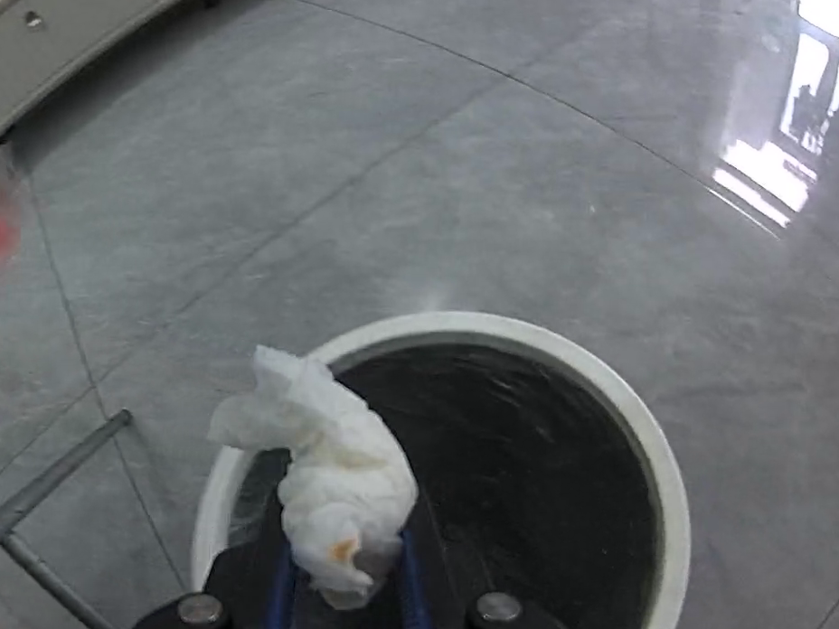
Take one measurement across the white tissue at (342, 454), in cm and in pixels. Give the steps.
True size ≈ 2.6 cm
Edge pixels: (280, 497), (385, 425)
Size in pixels = sqrt((385 - 280)^2 + (497 - 425)^2) = 127 px
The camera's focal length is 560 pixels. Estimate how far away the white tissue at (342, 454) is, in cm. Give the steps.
Distance = focal length * true size / size in pixels = 560 * 2.6 / 127 = 11.5 cm
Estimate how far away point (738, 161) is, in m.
0.58
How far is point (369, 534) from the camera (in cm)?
10.1
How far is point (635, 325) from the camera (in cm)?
53.1
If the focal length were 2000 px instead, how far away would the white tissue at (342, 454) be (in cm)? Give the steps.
Distance = focal length * true size / size in pixels = 2000 * 2.6 / 127 = 40.9 cm
